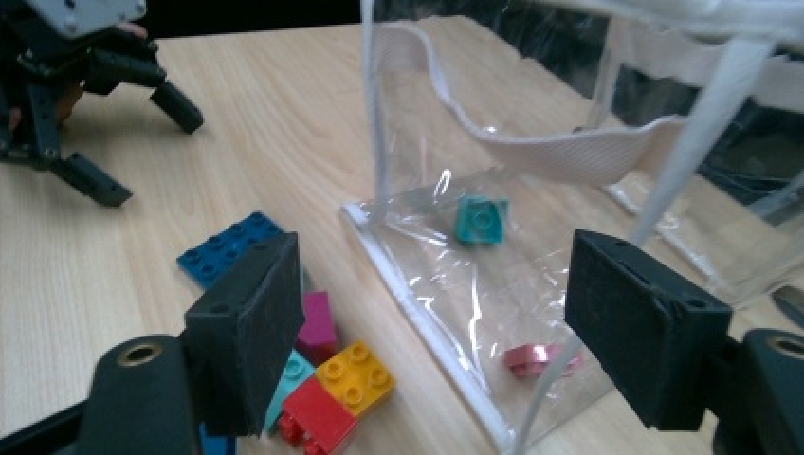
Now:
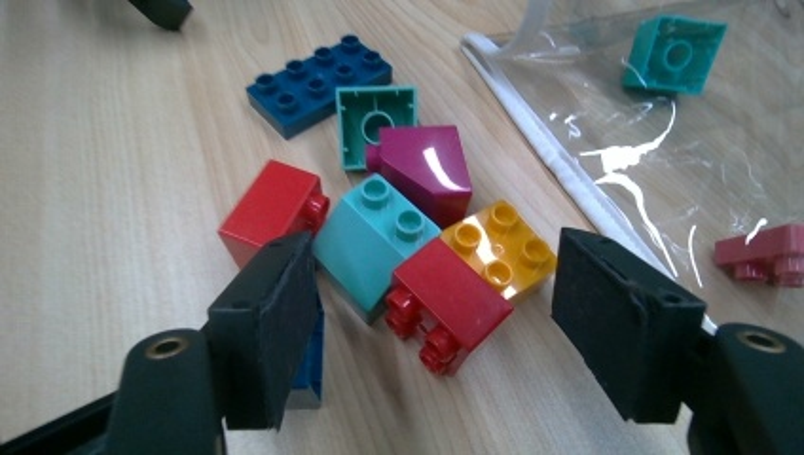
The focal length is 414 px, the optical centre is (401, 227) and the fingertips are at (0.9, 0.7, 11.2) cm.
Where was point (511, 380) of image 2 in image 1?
out of view
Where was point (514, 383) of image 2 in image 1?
out of view
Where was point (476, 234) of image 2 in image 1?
[340, 368]
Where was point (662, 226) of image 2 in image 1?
[476, 341]
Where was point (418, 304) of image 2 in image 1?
[297, 424]
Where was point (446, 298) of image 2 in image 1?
[315, 418]
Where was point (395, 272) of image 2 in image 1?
[283, 403]
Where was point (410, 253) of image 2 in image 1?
[293, 389]
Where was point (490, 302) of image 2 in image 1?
[344, 417]
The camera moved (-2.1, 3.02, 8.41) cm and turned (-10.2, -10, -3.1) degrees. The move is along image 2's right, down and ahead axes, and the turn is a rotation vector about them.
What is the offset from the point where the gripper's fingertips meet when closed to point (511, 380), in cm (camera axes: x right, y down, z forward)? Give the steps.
Same point in image 1: out of view, so can't triangulate
Estimated depth ≈ 13.6 cm
Right of the camera = (x - centre x) × depth / focal length = (511 - 401) × 13.6 / 414 = 3.6 cm
Down from the camera = (y - centre y) × depth / focal length = (380 - 227) × 13.6 / 414 = 5.0 cm
Offset = (right, down, depth) - fingertips = (3.6, 5.0, 13.6) - (0.9, 0.7, 11.2) = (2.7, 4.3, 2.4) cm
Between the fingers? no
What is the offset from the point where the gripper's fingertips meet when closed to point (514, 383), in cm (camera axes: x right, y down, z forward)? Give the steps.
Same point in image 1: out of view, so can't triangulate
Estimated depth ≈ 13.5 cm
Right of the camera = (x - centre x) × depth / focal length = (514 - 401) × 13.5 / 414 = 3.7 cm
Down from the camera = (y - centre y) × depth / focal length = (383 - 227) × 13.5 / 414 = 5.1 cm
Offset = (right, down, depth) - fingertips = (3.7, 5.1, 13.5) - (0.9, 0.7, 11.2) = (2.8, 4.4, 2.3) cm
Between the fingers? no
